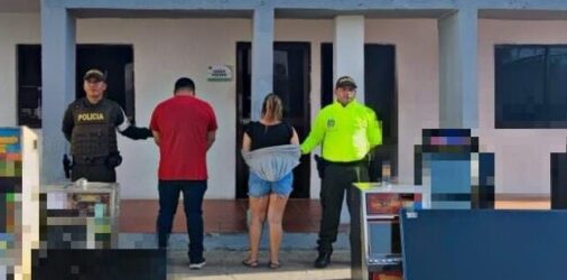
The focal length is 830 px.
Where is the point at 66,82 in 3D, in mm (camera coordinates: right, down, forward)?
(-2412, -644, 9071)

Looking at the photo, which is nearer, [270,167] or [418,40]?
[270,167]

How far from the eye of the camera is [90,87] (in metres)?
7.53

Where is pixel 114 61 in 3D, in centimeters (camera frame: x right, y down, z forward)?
(-242, -114, 1176)

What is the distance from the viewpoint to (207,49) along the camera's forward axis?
11.8 m

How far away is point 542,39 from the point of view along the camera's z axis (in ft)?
40.5

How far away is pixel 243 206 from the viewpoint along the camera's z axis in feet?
36.6

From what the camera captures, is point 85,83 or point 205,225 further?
point 205,225

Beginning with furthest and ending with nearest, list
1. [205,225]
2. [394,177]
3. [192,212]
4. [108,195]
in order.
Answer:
[394,177] > [205,225] > [192,212] > [108,195]

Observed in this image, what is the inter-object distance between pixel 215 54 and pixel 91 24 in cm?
182

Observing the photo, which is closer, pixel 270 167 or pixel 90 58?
pixel 270 167

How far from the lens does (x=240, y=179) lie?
11.8 meters

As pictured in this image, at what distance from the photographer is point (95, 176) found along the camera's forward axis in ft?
24.4

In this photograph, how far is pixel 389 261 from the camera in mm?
6460

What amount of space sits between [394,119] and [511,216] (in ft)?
19.6

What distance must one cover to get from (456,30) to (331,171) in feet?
8.54

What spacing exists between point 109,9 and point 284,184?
2.91 meters

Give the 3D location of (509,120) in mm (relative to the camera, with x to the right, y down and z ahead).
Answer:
(3305, -285, 12397)

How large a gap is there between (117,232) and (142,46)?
21.6 ft

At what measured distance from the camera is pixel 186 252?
895 centimetres

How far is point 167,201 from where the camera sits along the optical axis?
7.94 m

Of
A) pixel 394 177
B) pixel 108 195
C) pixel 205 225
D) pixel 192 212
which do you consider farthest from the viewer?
pixel 394 177

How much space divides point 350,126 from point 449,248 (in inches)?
84.6
